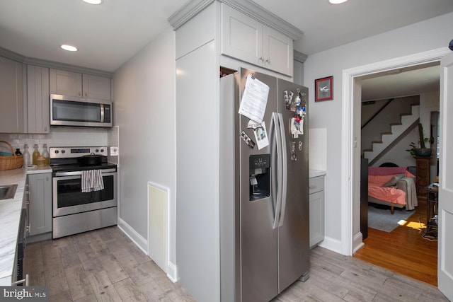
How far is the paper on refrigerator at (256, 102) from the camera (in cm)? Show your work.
Endpoints: (259, 79), (249, 119)
Actual size: about 28.4 cm
Apparent size = sqrt((259 - 249)^2 + (119 - 79)^2) = 41 px
Focal length: about 240 px
Distance from the camera = focal length * actual size / apparent size = 240 * 28.4 / 41 = 166.2 cm
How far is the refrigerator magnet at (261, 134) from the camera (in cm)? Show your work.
Endpoints: (261, 123), (266, 146)
Actual size: about 17.7 cm
Apparent size = sqrt((266 - 261)^2 + (146 - 123)^2) = 24 px
Distance from the camera = focal length * actual size / apparent size = 240 * 17.7 / 24 = 177.0 cm
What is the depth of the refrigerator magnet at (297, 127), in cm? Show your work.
Endpoints: (294, 117), (294, 138)
Actual size: about 17.7 cm
Apparent size = 138 - 117 = 21 px
Distance from the camera = focal length * actual size / apparent size = 240 * 17.7 / 21 = 202.3 cm
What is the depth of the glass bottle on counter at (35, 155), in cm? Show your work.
Endpoints: (36, 143), (36, 164)
Actual size: about 29.8 cm
Apparent size = 164 - 143 = 21 px
Distance from the camera = focal length * actual size / apparent size = 240 * 29.8 / 21 = 340.6 cm
